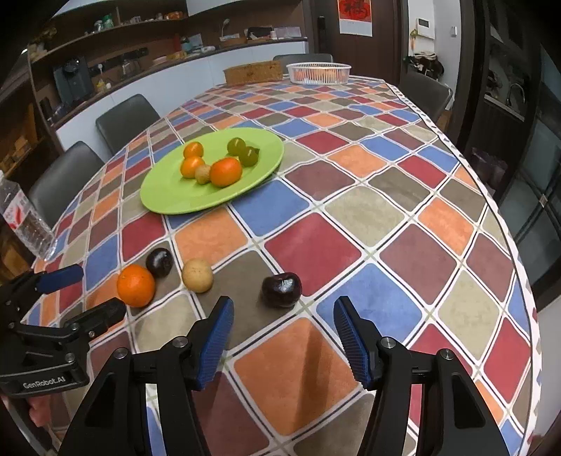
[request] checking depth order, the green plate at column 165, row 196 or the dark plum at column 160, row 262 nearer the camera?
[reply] the dark plum
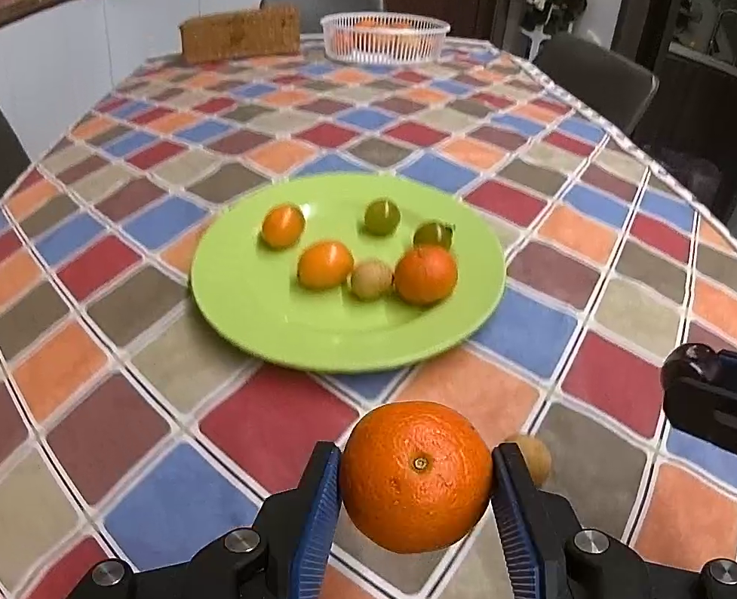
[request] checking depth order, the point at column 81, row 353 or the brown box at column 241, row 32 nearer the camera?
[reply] the point at column 81, row 353
